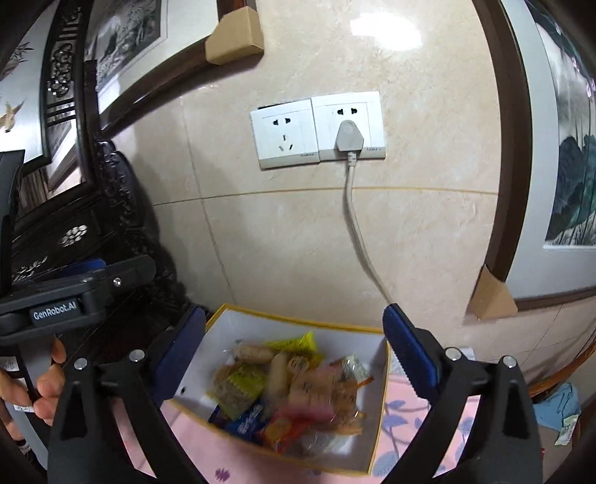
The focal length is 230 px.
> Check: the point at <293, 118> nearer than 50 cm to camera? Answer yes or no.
yes
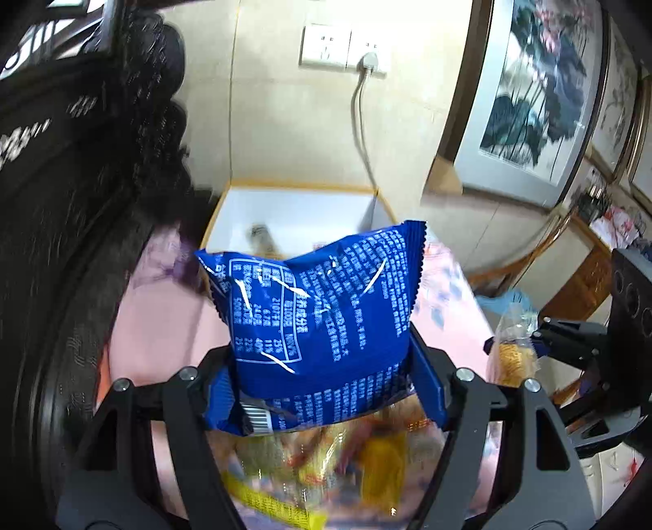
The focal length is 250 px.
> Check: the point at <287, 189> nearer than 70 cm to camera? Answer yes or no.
yes
